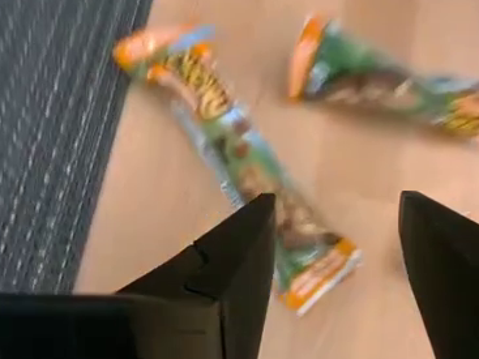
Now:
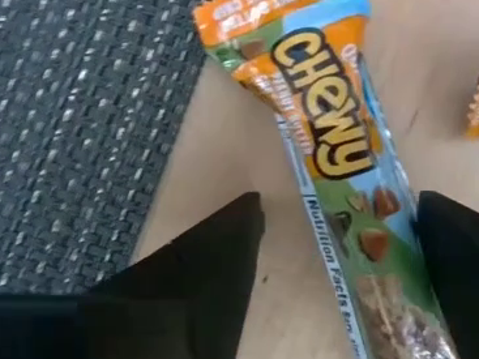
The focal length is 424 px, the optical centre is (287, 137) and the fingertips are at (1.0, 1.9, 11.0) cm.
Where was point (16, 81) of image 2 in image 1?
[11, 95]
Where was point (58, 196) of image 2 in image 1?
[46, 159]
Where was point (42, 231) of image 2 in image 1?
[37, 182]
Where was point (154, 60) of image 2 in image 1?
[100, 76]
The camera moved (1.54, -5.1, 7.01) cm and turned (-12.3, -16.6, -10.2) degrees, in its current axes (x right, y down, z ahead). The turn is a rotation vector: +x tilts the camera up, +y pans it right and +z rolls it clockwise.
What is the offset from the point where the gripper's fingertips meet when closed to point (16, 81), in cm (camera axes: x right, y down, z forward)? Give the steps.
Match in image 1: (11, 95)
Lens distortion: small
Corrected for the turn = (11, 95) rotated by (12.3, 16.6, 10.2) degrees = (170, -24)
Shift in x = 170 - 16 = 154 px
Pixels from centre = 170 - 287 = -117 px
Depth = (focal length × move right - pixels from centre × move ahead) / shift = (424 × 1.54 - (-117) × 7.01) / 154 = (652.96 - (-820.17)) / 154 = 1473.13 / 154 = 9.6 cm
Right of the camera = (x - centre x) × depth / focal length = (16 - 287) × 9.6 / 424 = -6.1 cm
Down from the camera = (y - centre y) × depth / focal length = (81 - 137) × 9.6 / 424 = -1.3 cm
Offset = (right, down, depth) - fingertips = (-6.1, -1.3, 9.6) - (1.0, 1.9, 11.0) = (-7.1, -3.2, -1.4) cm
Is that point where the fingertips would close? no
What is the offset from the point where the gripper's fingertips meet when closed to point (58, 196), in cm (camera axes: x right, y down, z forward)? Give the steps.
Match in image 1: (46, 159)
Lens distortion: small
Corrected for the turn = (46, 159) rotated by (12.3, 16.6, 10.2) degrees = (193, 41)
Shift in y = 41 - 196 = -155 px
Pixels from centre = 41 - 137 = -96 px
Depth = (focal length × move down - pixels from centre × move ahead) / shift = (424 × (-5.1) - (-96) × 7.01) / (-155) = (-2162.4 - (-672.96)) / (-155) = -1489.44 / (-155) = 9.6 cm
Right of the camera = (x - centre x) × depth / focal length = (58 - 287) × 9.6 / 424 = -5.2 cm
Down from the camera = (y - centre y) × depth / focal length = (196 - 137) × 9.6 / 424 = 1.3 cm
Offset = (right, down, depth) - fingertips = (-5.2, 1.3, 9.6) - (1.0, 1.9, 11.0) = (-6.2, -0.6, -1.4) cm
Is that point where the fingertips would close? no
